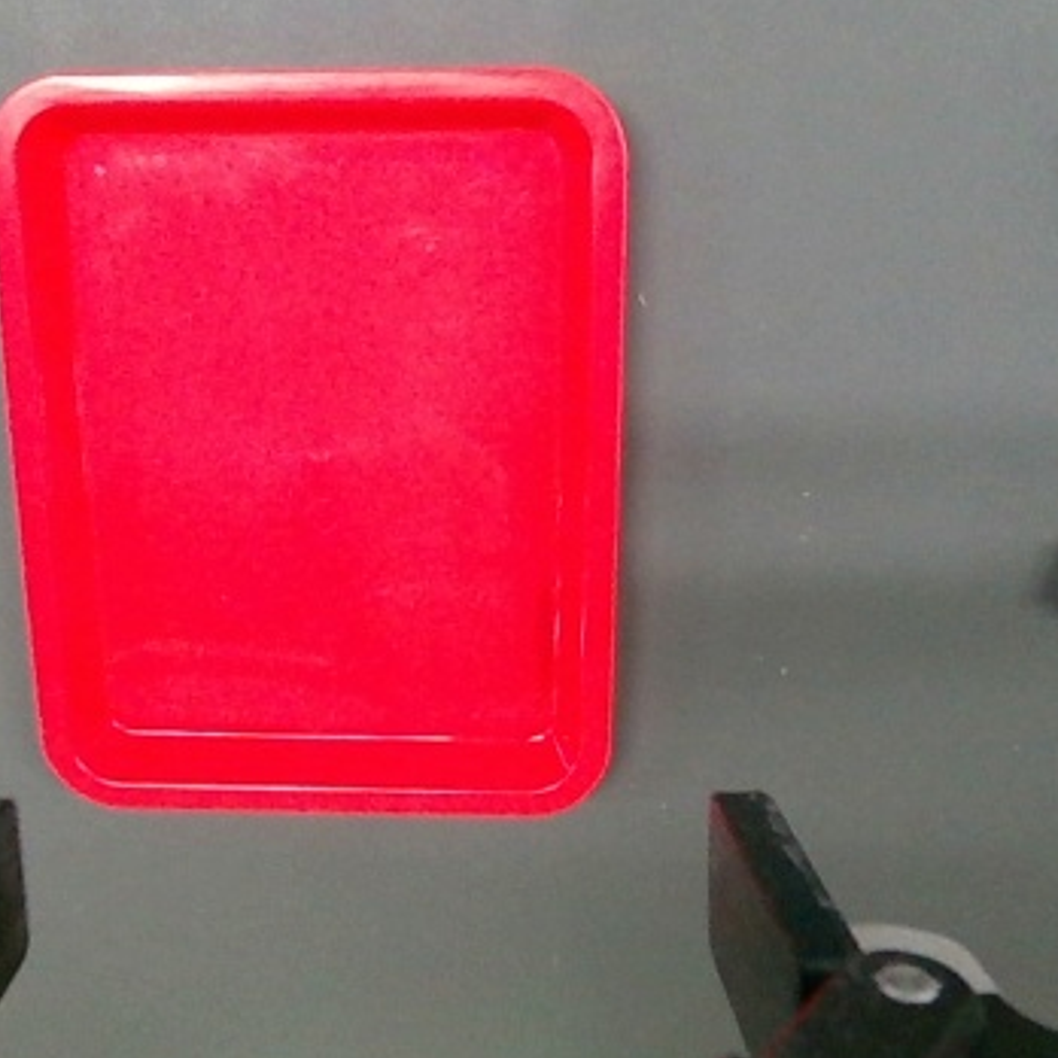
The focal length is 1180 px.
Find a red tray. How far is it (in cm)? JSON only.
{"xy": [317, 442], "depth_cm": 53.6}
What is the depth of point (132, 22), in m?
0.499
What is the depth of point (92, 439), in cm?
54.1
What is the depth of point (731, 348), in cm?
51.7
